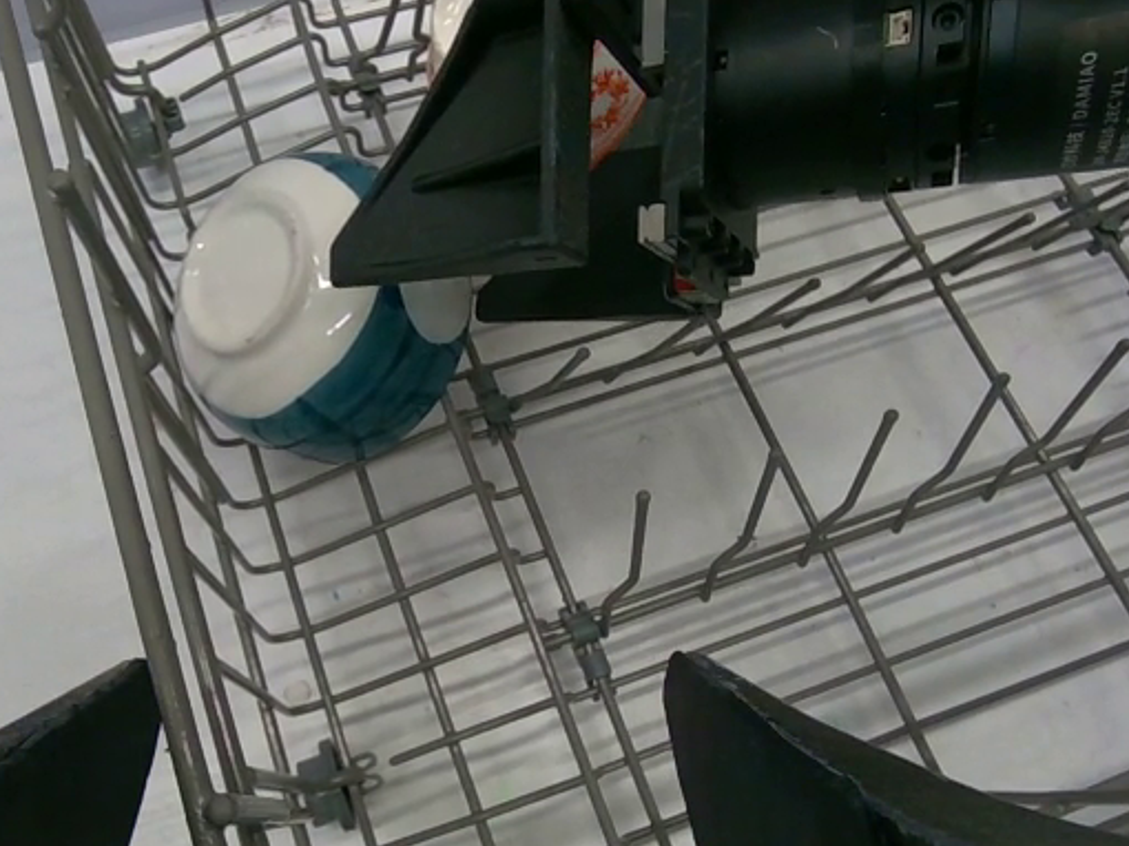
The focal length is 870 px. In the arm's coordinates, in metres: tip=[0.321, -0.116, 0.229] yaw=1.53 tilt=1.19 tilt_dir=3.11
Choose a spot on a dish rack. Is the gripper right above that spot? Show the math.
Dish rack: pixel (459, 712)
Going straight down, the gripper lands at: (440, 764)
Gap right in the picture ≈ 0.007 m
Gap up in the picture ≈ 0.020 m
Picture right, in the arm's axes = (cos(yaw), sin(yaw)) = (cos(1.53), sin(1.53)) = (0.041, 0.999)
Picture up, in the arm's axes = (-sin(yaw), cos(yaw)) = (-0.999, 0.041)
Move = gap right * picture right + gap up * picture up = 0.007 * (0.041, 0.999) + 0.020 * (-0.999, 0.041) = (-0.020, 0.008) m
Goal = tip + move = (0.321, -0.116) + (-0.020, 0.008) = (0.301, -0.108) m
Length of the move = sqrt((-0.020)^2 + 0.008^2) = 0.022 m
Lined up (within 0.02 m)? 0.022 >= 0.02, so no
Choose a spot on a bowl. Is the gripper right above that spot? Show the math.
Bowl: pixel (322, 373)
Going straight down, the gripper lands at: (440, 764)
Gap right in the picture ≈ -0.041 m
Gap up in the picture ≈ 0.125 m
Picture right, in the arm's axes = (cos(yaw), sin(yaw)) = (cos(1.53), sin(1.53)) = (0.041, 0.999)
Picture up, in the arm's axes = (-sin(yaw), cos(yaw)) = (-0.999, 0.041)
Move = gap right * picture right + gap up * picture up = -0.041 * (0.041, 0.999) + 0.125 * (-0.999, 0.041) = (-0.127, -0.036) m
Goal = tip + move = (0.321, -0.116) + (-0.127, -0.036) = (0.194, -0.152) m
Length of the move = sqrt((-0.127)^2 + (-0.036)^2) = 0.132 m
Lined up (within 0.02 m)? 0.132 >= 0.02, so no
